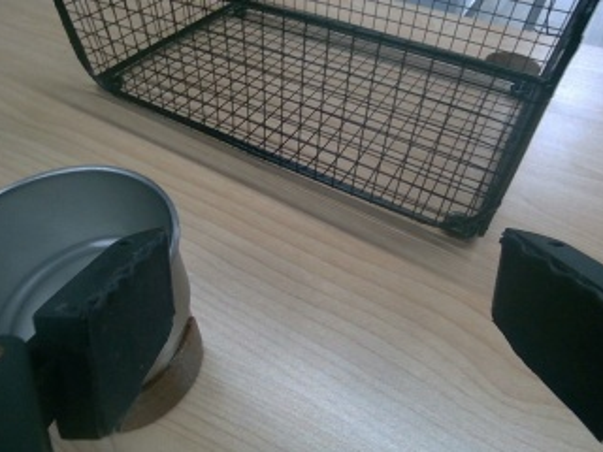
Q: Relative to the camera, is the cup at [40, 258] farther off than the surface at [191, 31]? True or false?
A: false
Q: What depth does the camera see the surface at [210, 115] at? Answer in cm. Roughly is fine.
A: roughly 32 cm
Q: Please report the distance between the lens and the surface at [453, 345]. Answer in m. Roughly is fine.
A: roughly 0.20 m
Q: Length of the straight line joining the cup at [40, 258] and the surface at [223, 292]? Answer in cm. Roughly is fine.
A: roughly 9 cm
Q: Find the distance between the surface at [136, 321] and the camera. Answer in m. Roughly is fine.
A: roughly 0.07 m
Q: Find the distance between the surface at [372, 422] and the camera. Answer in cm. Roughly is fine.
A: roughly 18 cm
